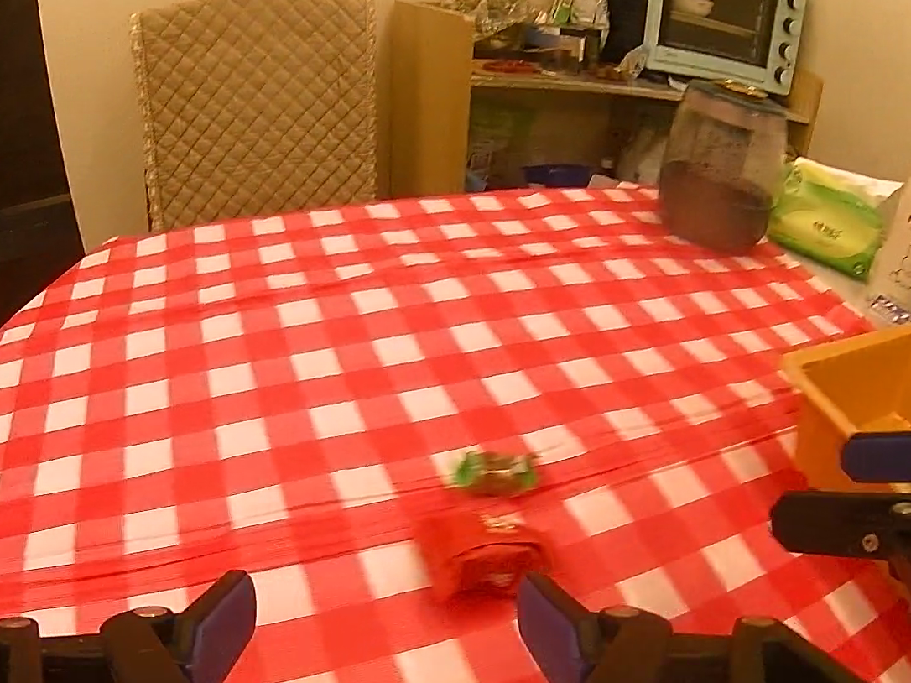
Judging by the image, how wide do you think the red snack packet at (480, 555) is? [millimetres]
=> 36 mm.
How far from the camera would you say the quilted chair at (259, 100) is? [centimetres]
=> 97 cm.
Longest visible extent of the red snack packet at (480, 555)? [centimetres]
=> 6 cm.
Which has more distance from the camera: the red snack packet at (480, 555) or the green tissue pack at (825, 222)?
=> The green tissue pack.
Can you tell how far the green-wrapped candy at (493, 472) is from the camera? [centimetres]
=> 31 cm.
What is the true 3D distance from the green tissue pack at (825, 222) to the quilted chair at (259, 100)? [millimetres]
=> 900 mm.
